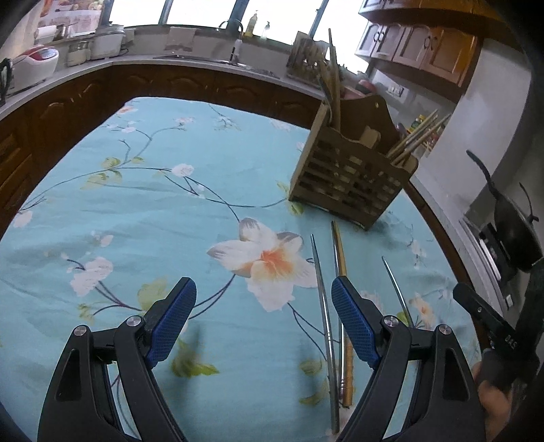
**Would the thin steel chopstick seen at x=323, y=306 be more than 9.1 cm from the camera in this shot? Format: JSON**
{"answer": true}

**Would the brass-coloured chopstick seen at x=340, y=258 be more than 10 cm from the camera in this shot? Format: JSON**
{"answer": true}

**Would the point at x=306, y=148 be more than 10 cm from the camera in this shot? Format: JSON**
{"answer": true}

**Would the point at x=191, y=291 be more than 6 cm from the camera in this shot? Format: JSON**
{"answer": true}

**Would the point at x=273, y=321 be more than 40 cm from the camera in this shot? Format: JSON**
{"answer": false}

